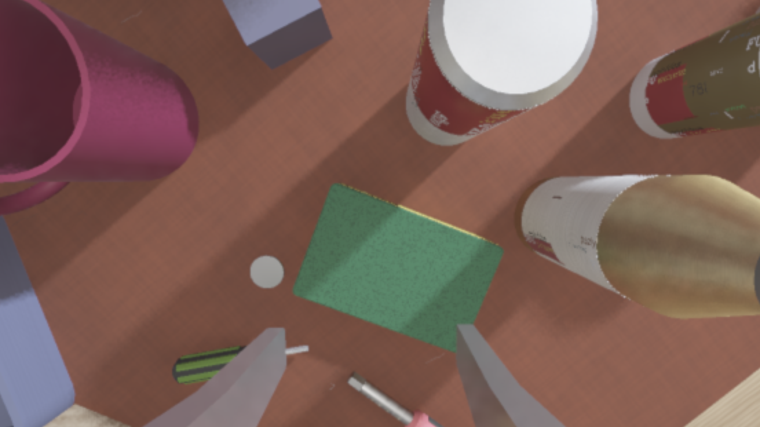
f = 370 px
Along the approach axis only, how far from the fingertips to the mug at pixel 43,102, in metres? 0.074 metres
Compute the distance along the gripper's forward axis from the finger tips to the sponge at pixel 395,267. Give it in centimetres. 7.8 centimetres
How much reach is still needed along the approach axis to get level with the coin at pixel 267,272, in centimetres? 9.9 centimetres
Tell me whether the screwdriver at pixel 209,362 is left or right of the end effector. left
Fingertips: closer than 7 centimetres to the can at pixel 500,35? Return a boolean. false
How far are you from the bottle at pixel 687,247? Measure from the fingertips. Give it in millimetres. 118 millimetres
